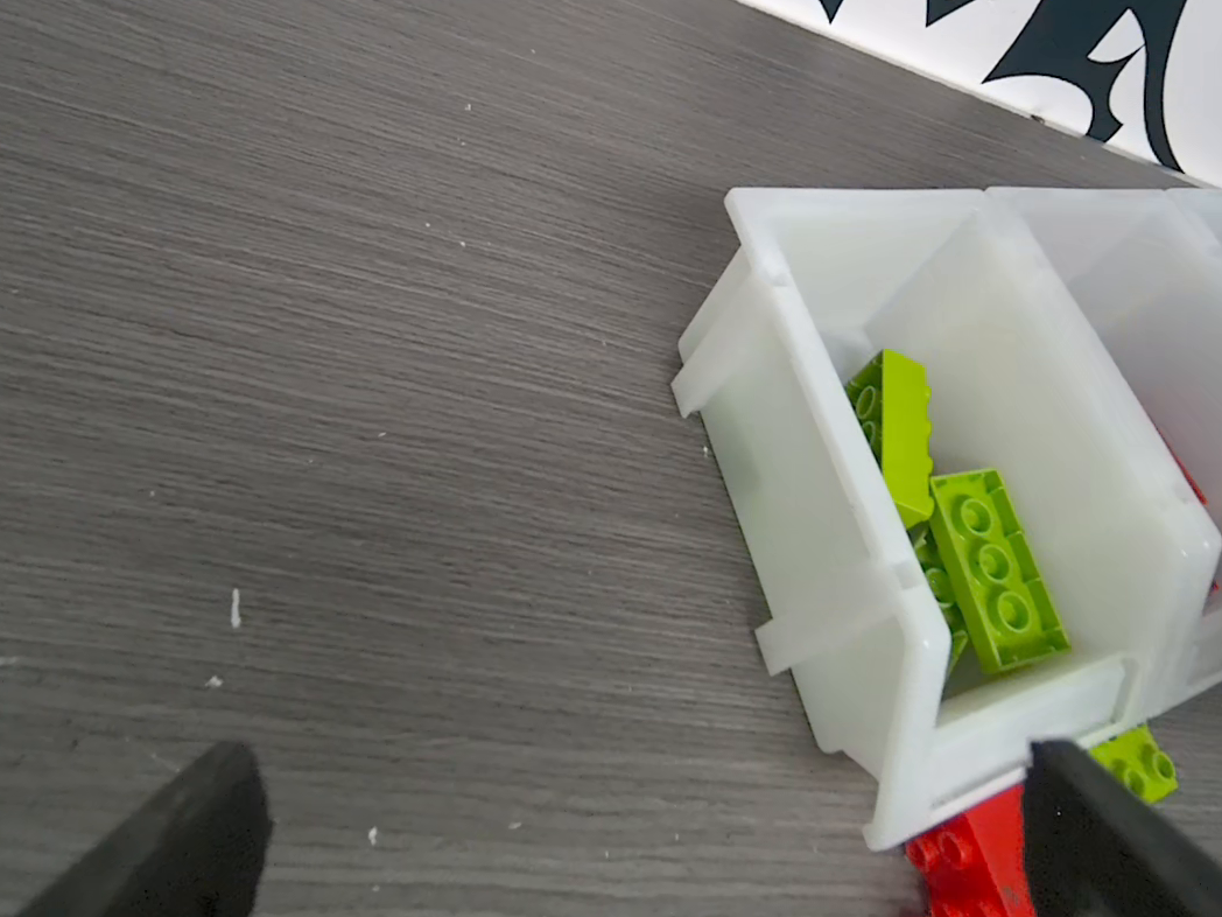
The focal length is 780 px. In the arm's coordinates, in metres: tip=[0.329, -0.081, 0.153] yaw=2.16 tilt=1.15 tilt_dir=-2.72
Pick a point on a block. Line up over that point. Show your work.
Block: at (1145, 763)
Spot straight below the gripper: (437, 898)
Offset right in the picture ≈ 0.232 m
Offset up in the picture ≈ 0.037 m
Picture right, in the arm's axes = (cos(yaw), sin(yaw)) = (cos(2.16), sin(2.16)) = (-0.556, 0.831)
Picture up, in the arm's axes = (-sin(yaw), cos(yaw)) = (-0.831, -0.556)
Move = offset right × picture right + offset up × picture up = 0.232 × (-0.556, 0.831) + 0.037 × (-0.831, -0.556) = (-0.160, 0.172) m
New position = tip + move = (0.329, -0.081) + (-0.160, 0.172) = (0.169, 0.091) m
Distance to move = √((-0.160)² + 0.172²) = 0.235 m
Already lined up (within 0.02 m)? 0.235 ≥ 0.02, so no
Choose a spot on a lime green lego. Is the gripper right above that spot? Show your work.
Lime green lego: at (997, 583)
Spot straight below the gripper: (437, 898)
Offset right in the picture ≈ 0.180 m
Offset up in the picture ≈ 0.088 m
Picture right, in the arm's axes = (cos(yaw), sin(yaw)) = (cos(2.16), sin(2.16)) = (-0.556, 0.831)
Picture up, in the arm's axes = (-sin(yaw), cos(yaw)) = (-0.831, -0.556)
Move = offset right × picture right + offset up × picture up = 0.180 × (-0.556, 0.831) + 0.088 × (-0.831, -0.556) = (-0.173, 0.101) m
New position = tip + move = (0.329, -0.081) + (-0.173, 0.101) = (0.156, 0.020) m
Distance to move = √((-0.173)² + 0.101²) = 0.200 m
Lined up (within 0.02 m)? 0.200 ≥ 0.02, so no
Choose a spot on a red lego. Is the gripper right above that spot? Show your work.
Red lego: at (967, 860)
Spot straight below the gripper: (437, 898)
Offset right in the picture ≈ 0.143 m
Offset up in the picture ≈ 0.009 m
Picture right, in the arm's axes = (cos(yaw), sin(yaw)) = (cos(2.16), sin(2.16)) = (-0.556, 0.831)
Picture up, in the arm's axes = (-sin(yaw), cos(yaw)) = (-0.831, -0.556)
Move = offset right × picture right + offset up × picture up = 0.143 × (-0.556, 0.831) + 0.009 × (-0.831, -0.556) = (-0.087, 0.114) m
New position = tip + move = (0.329, -0.081) + (-0.087, 0.114) = (0.242, 0.033) m
Distance to move = √((-0.087)² + 0.114²) = 0.143 m
Lined up (within 0.02 m)? 0.143 ≥ 0.02, so no
